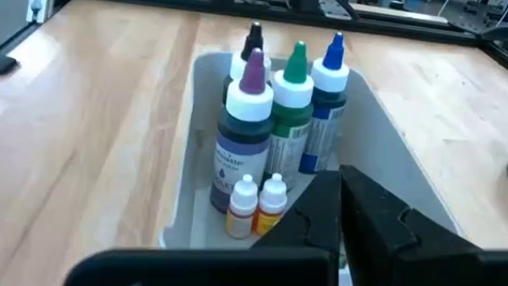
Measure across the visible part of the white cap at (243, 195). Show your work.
Physical span ≈ 2.5 cm
Opposite edges: (243, 176), (243, 214)
Span in the image = 214 - 176 = 38 px
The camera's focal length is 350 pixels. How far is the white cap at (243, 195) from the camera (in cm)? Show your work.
Distance = focal length · physical span / span in the image = 350 · 2.5 / 38 = 23.0 cm
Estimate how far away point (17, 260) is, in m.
0.20
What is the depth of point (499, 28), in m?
0.68
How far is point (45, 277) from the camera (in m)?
0.19
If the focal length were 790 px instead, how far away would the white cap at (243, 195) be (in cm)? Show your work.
Distance = focal length · physical span / span in the image = 790 · 2.5 / 38 = 52.0 cm
